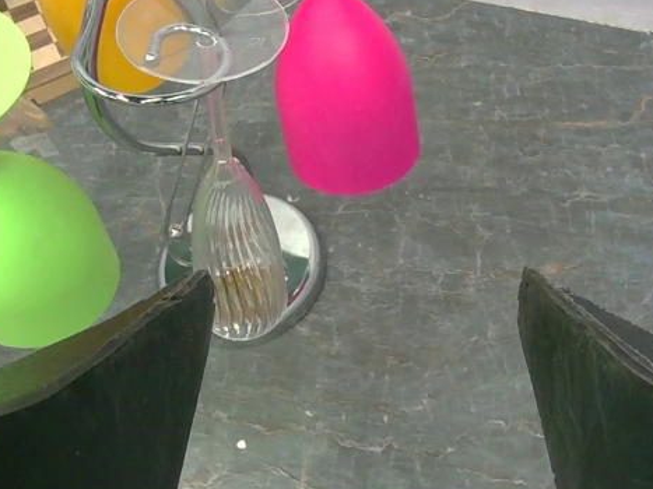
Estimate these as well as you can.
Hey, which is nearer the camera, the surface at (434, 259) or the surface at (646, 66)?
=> the surface at (434, 259)
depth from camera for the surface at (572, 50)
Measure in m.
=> approx. 0.642 m
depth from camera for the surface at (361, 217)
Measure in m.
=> approx. 0.562 m
